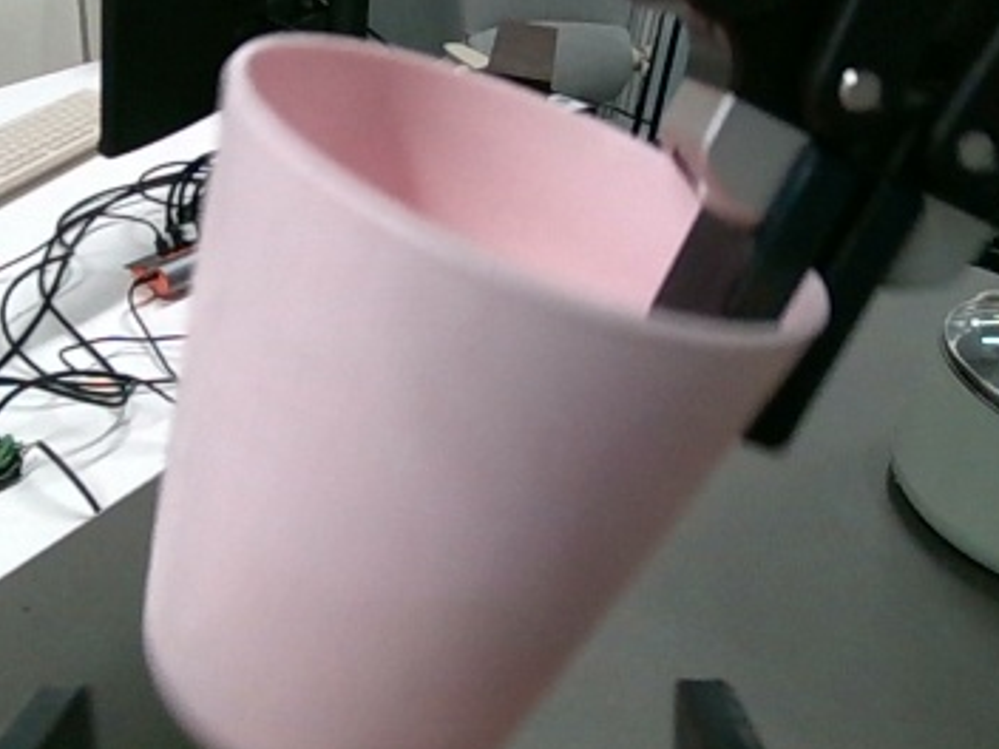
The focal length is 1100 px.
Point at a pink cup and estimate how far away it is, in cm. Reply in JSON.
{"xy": [444, 432], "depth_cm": 15.0}
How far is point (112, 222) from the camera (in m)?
1.11
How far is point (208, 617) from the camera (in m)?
0.18
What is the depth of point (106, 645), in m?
0.67
